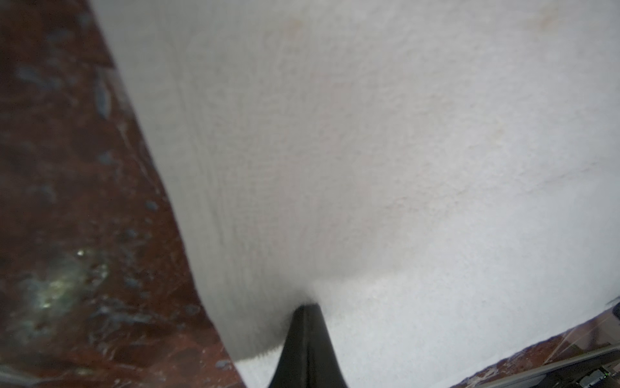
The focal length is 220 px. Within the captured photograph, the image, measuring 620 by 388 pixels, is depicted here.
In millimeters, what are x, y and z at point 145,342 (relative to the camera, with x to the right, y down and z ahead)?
(-62, 53, 82)

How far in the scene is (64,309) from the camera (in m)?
0.068

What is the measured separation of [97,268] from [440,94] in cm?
11.2

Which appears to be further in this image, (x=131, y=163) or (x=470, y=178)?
(x=470, y=178)

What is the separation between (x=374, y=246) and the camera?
8.8 cm

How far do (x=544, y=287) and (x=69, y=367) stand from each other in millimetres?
236

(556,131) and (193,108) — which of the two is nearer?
(193,108)

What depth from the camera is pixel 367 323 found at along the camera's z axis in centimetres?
10.9

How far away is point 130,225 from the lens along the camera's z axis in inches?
2.46

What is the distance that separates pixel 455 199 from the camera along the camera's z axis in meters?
0.080

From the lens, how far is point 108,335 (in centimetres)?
7.6

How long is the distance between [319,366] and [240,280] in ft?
0.123

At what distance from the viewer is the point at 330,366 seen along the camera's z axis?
2.43 inches

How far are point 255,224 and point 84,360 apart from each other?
3.10 inches

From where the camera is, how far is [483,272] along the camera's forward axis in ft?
0.344

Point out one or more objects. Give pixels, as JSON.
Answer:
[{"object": "cloth", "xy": [369, 134]}]

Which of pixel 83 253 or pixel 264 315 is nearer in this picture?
pixel 83 253

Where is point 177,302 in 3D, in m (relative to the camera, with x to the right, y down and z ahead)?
(-0.047, 0.037, 0.078)
